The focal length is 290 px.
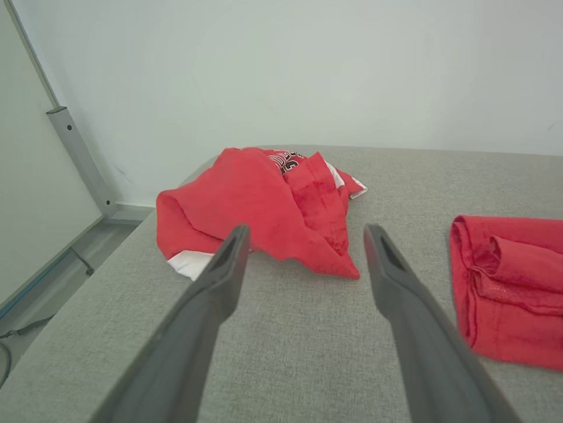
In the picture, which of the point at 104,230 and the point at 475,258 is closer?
the point at 475,258

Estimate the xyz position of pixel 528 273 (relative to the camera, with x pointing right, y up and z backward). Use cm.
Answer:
(16.6, -4.2, -17.8)

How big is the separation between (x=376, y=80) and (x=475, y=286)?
17.97 inches

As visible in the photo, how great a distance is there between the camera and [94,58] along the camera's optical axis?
2.102ft

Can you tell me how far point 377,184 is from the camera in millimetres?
329

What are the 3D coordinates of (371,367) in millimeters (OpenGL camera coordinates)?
(57, -99, -179)

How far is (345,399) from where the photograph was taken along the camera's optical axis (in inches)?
6.63

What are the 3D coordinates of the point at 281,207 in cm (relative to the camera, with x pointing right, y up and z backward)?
(0.0, 0.3, -22.6)

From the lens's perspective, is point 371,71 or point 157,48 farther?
point 157,48

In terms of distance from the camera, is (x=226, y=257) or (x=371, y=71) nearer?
(x=226, y=257)

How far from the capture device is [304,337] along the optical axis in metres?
0.200

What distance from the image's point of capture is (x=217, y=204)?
0.241 m

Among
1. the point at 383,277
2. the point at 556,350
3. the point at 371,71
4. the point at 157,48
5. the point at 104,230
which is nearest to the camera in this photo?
the point at 383,277

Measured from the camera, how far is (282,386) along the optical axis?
179mm

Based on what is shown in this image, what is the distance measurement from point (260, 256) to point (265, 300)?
4.5 centimetres

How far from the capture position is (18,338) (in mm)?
639

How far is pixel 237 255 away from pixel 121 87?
2.432 ft

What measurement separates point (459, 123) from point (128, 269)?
1.988ft

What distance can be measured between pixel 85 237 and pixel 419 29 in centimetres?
92.1

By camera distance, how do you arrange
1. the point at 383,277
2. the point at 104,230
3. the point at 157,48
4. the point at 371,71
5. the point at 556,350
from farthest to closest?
the point at 104,230
the point at 157,48
the point at 371,71
the point at 556,350
the point at 383,277

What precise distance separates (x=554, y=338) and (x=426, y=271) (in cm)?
8.8

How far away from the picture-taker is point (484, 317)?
0.175 metres

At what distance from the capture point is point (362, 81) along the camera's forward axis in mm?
537
